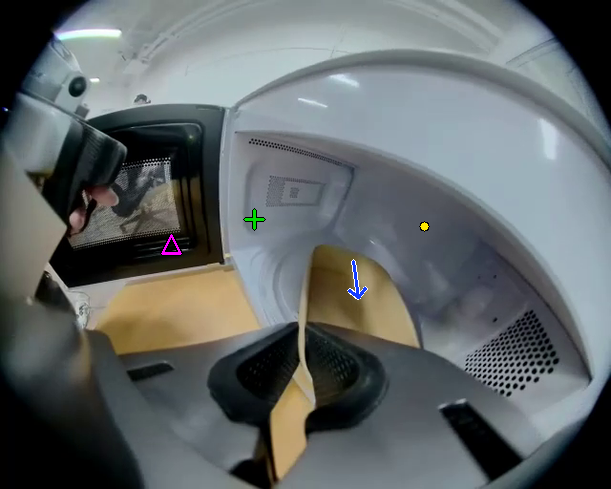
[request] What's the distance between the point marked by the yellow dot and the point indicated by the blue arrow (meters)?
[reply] They're about 0.188 meters apart.
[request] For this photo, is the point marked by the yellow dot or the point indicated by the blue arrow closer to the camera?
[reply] The point indicated by the blue arrow is closer to the camera.
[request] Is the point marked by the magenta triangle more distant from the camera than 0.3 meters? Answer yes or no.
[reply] no
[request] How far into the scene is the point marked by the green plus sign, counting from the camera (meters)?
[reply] About 0.227 meters from the camera.
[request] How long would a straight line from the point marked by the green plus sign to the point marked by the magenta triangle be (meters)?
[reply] The distance is about 0.140 meters.
